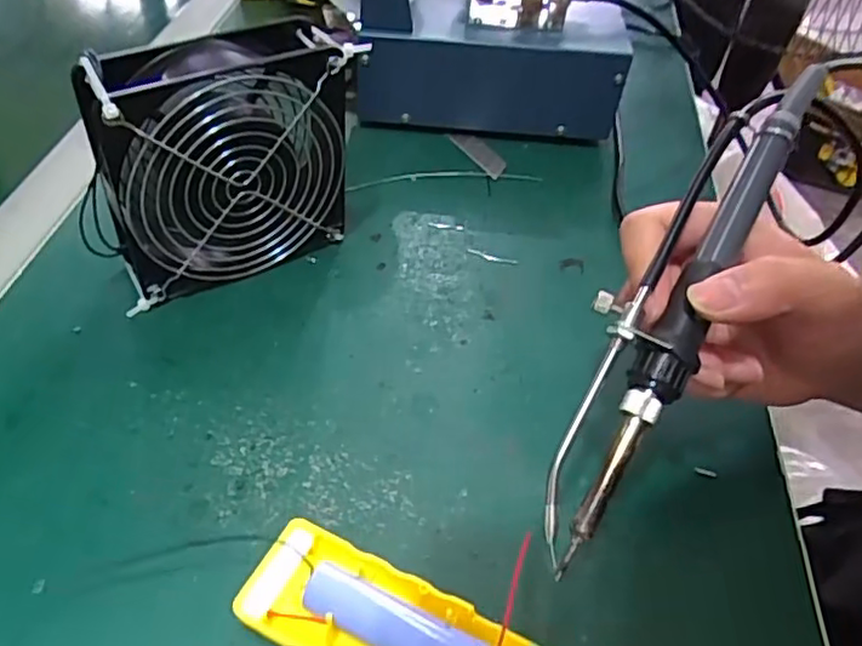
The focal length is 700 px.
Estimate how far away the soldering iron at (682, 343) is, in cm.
25.0
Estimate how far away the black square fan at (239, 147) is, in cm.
36.2
